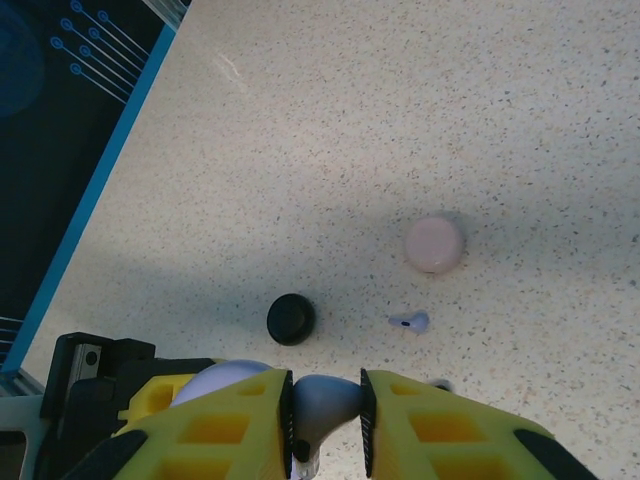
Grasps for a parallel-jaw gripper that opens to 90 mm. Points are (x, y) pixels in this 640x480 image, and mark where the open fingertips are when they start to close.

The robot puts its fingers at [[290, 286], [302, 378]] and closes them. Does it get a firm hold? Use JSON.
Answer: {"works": false, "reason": "blocked"}

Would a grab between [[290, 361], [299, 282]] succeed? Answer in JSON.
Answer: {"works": false, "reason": "blocked"}

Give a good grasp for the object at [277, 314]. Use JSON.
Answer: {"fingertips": [[263, 328], [329, 310]]}

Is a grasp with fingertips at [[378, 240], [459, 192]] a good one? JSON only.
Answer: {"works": false, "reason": "misses"}

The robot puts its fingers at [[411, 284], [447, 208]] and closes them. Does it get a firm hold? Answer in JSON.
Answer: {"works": true}

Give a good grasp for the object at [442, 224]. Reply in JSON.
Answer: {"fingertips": [[402, 271], [470, 224]]}

